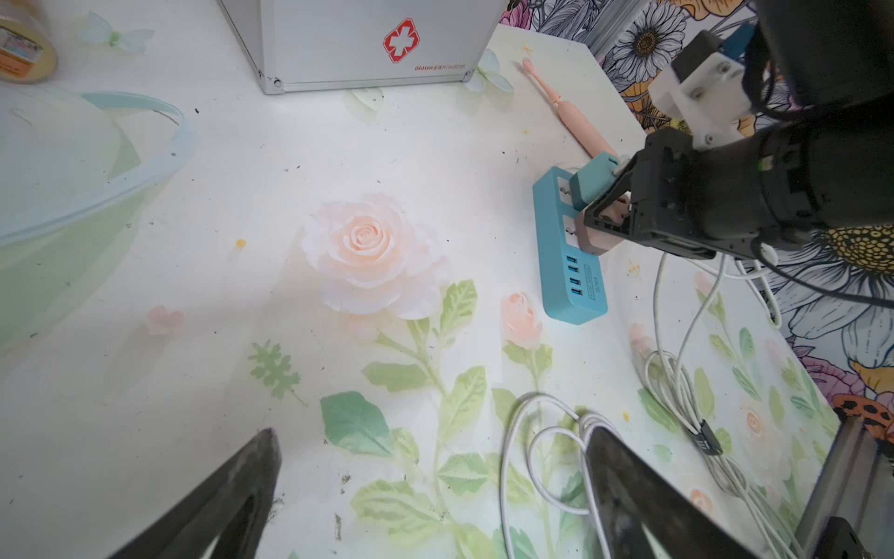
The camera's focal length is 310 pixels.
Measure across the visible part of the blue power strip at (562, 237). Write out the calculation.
Actual span: about 16.4 cm
Edge pixels: (550, 169), (579, 324)
Span in pixels = sqrt((579 - 550)^2 + (324 - 169)^2) = 158 px
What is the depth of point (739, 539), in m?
0.288
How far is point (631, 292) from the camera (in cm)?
37.0
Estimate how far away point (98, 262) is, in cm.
18.2
